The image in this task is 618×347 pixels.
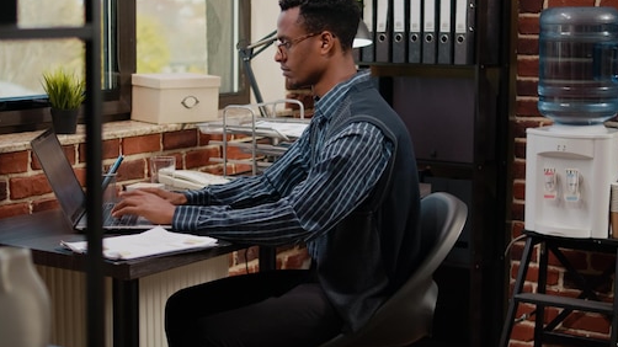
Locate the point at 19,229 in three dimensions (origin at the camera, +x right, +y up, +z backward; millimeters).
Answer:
(-754, -146, -2965)

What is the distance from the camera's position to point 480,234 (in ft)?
13.4

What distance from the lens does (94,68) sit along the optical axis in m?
1.66

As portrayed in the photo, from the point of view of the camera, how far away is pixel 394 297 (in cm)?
274

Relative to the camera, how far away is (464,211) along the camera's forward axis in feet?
9.42

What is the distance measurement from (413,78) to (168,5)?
944mm

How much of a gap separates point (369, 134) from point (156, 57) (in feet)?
5.21

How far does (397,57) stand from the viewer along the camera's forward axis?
4126 mm

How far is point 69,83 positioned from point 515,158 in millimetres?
1689

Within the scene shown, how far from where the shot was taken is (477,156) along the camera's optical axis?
400 cm

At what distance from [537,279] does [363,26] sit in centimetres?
120

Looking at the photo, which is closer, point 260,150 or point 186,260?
point 186,260

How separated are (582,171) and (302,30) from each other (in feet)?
4.09

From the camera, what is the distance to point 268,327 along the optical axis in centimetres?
271

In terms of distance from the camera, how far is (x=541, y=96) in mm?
4099

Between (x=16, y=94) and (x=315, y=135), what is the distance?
110cm

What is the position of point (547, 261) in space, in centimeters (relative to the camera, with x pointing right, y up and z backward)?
(86, -32, -416)

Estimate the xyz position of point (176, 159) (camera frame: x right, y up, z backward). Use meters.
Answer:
(-0.45, 0.05, -3.93)

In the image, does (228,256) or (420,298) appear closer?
(420,298)

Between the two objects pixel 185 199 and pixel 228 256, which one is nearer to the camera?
pixel 185 199

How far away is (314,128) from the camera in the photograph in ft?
9.82
